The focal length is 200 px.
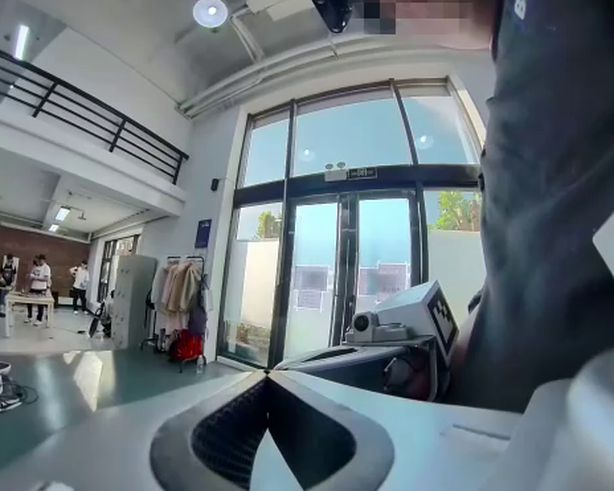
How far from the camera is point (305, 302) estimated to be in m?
2.37

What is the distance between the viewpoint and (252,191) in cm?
299.0

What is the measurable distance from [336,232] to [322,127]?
167.6 cm

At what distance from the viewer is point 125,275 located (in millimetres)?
2595

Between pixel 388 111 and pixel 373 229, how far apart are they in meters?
1.78

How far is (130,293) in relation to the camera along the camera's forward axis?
2439 mm

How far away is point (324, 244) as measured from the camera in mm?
2478

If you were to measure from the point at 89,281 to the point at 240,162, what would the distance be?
6.11 meters

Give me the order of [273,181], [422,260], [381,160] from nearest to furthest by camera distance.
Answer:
[422,260] → [381,160] → [273,181]

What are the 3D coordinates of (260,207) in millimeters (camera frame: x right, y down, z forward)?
(-693, -592, 2957)

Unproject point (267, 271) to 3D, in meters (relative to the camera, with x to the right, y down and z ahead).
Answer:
(-0.524, 0.355, 2.647)

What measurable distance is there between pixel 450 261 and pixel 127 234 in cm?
647.3

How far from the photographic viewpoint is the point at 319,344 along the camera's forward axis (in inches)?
86.21

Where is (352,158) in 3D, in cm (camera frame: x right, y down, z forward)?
(61.7, -114.8, 260.4)

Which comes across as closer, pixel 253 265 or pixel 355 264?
pixel 355 264

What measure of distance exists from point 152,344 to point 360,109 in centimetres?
496.8

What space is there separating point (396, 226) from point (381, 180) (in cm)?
58.5

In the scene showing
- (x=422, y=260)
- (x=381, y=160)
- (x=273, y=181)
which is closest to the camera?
(x=422, y=260)

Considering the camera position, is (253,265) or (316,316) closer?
(316,316)

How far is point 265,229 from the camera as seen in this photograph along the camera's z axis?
2.83 metres

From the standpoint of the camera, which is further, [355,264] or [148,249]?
[148,249]

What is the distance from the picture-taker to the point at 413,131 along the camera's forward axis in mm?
2409

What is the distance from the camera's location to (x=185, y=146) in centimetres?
344.3
